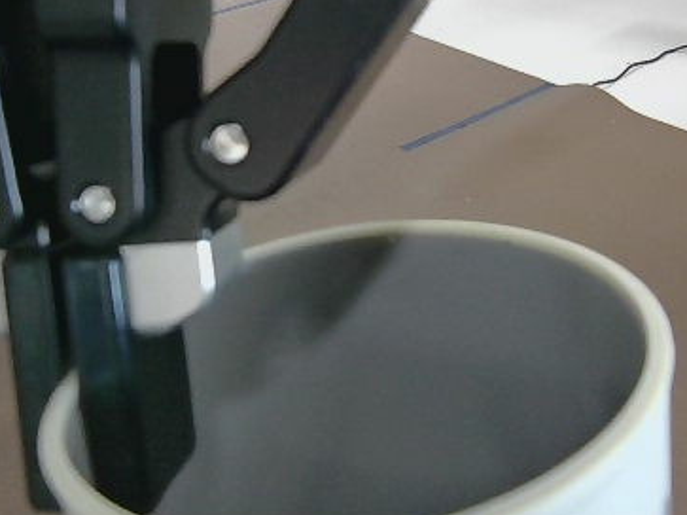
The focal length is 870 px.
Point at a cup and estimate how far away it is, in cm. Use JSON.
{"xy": [432, 400], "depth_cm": 15.6}
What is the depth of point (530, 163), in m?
0.689
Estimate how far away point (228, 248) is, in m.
0.130
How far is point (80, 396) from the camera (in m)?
0.129
